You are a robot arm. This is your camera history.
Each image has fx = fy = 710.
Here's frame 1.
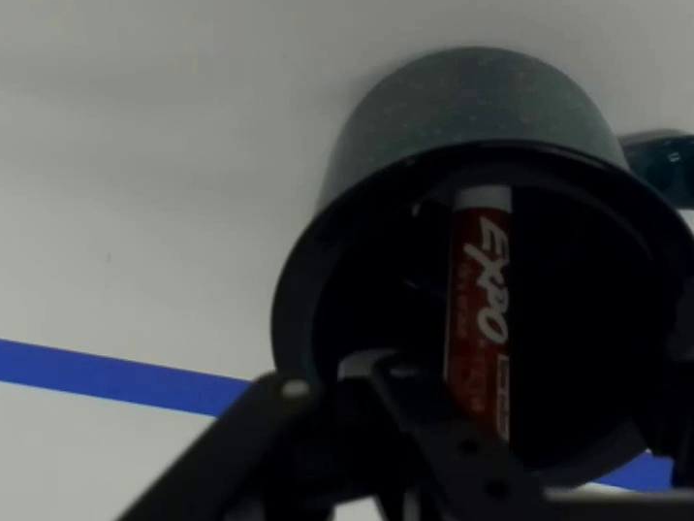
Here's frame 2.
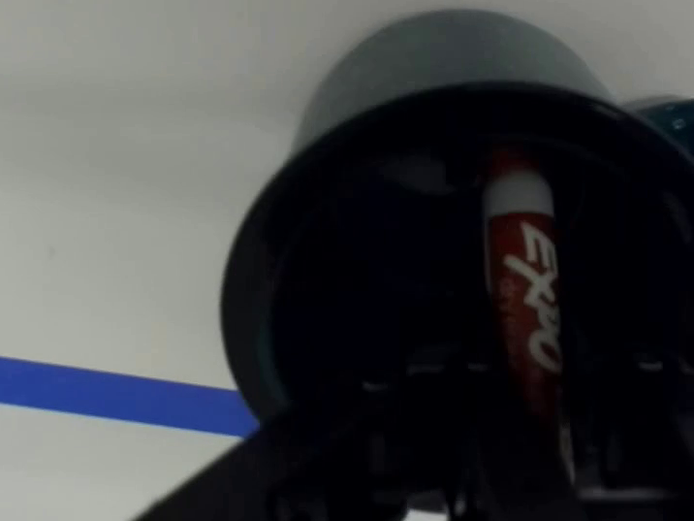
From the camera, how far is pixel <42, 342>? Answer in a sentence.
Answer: Pixel <42, 342> is at a depth of 26.7cm.
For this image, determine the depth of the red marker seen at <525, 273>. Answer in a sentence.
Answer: Looking through the camera, the red marker seen at <525, 273> is about 14.6cm away.
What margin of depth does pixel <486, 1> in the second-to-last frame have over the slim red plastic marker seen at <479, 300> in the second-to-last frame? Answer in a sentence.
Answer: Relative to the slim red plastic marker seen at <479, 300> in the second-to-last frame, pixel <486, 1> in the second-to-last frame is further back by 3.2cm.
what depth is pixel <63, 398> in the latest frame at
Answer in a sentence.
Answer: Pixel <63, 398> in the latest frame is at a depth of 27.9cm.
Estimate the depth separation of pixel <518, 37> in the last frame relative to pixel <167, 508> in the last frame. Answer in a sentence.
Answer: Pixel <518, 37> in the last frame is farther from the camera than pixel <167, 508> in the last frame by 8.8cm.
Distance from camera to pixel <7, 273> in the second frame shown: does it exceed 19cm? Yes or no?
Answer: Yes.
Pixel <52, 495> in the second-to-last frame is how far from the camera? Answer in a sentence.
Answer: The z-distance from the camera to pixel <52, 495> in the second-to-last frame is 34.7cm.
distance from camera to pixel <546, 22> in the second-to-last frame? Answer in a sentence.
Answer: The camera is separated from pixel <546, 22> in the second-to-last frame by 21.5cm.
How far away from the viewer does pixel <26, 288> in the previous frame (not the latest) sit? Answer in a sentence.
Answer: The camera sees pixel <26, 288> in the previous frame (not the latest) at a depth of 28.5cm.
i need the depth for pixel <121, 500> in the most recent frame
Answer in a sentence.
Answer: Judging by eye, pixel <121, 500> in the most recent frame is 30.5cm from the camera.
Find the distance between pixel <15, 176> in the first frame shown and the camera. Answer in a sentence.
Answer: Pixel <15, 176> in the first frame shown is at a depth of 26.0cm.
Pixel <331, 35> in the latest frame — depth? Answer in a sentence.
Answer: Judging by eye, pixel <331, 35> in the latest frame is 20.5cm from the camera.
